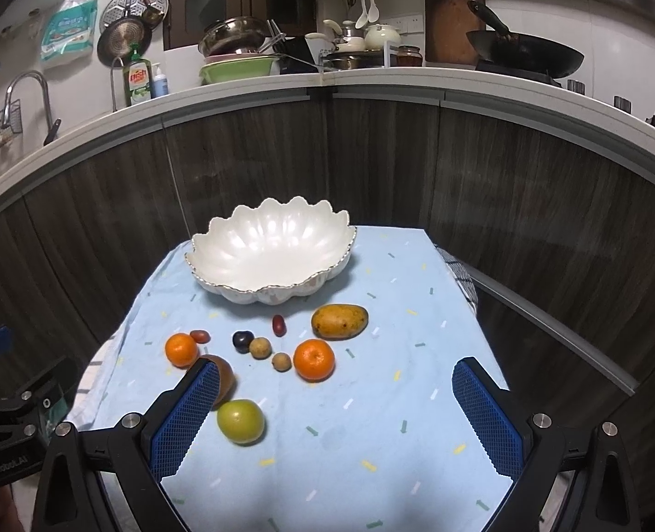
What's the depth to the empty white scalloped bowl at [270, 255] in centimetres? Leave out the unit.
52.2

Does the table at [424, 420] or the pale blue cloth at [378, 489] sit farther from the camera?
table

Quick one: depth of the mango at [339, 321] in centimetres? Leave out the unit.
34.6

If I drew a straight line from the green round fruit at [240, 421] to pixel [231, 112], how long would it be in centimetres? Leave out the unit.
65.2

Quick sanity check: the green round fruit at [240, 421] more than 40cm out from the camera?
no

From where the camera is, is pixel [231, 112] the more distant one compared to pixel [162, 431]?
yes

